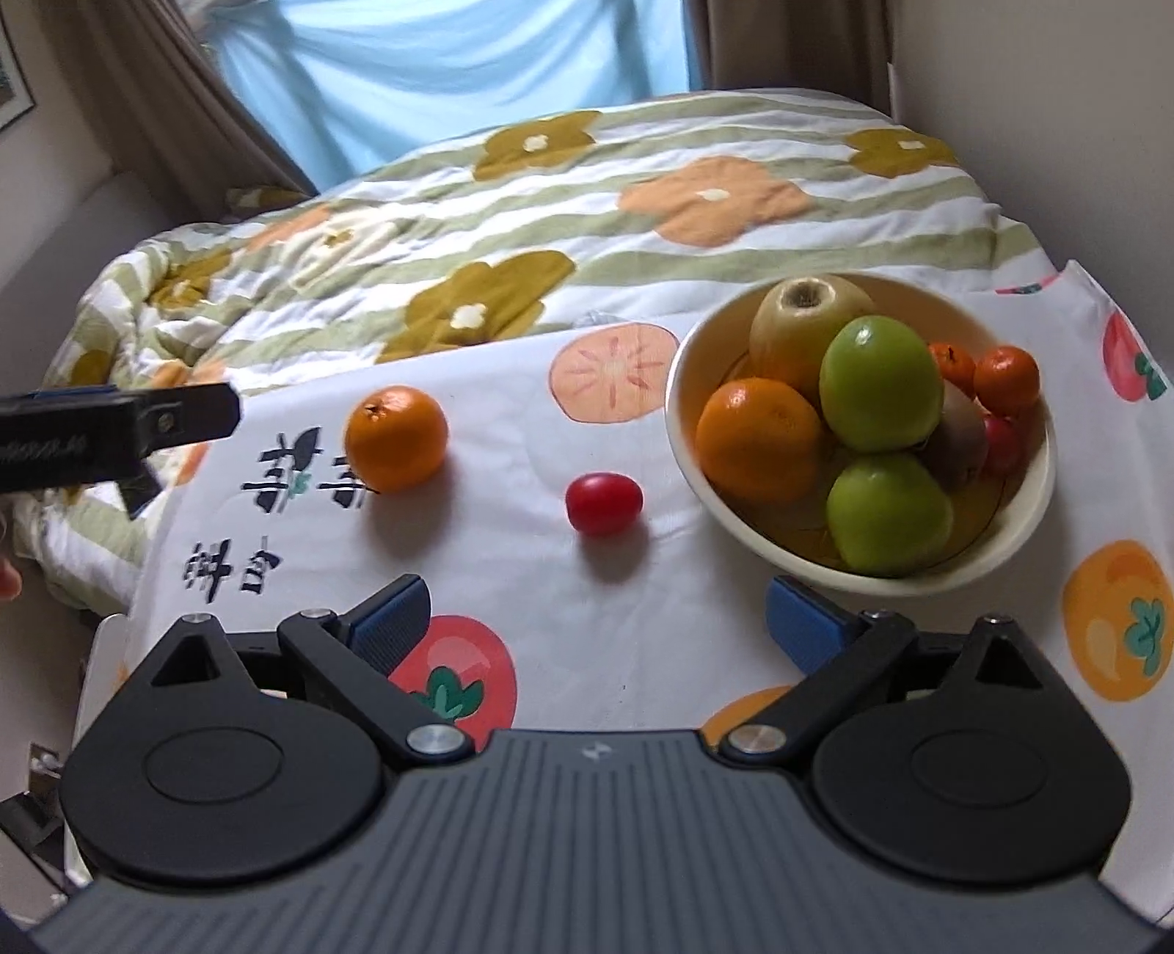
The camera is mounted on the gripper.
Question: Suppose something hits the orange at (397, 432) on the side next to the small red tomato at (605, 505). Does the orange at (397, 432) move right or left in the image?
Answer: Left.

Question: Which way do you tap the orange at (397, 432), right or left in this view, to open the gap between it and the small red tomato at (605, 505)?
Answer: Left.

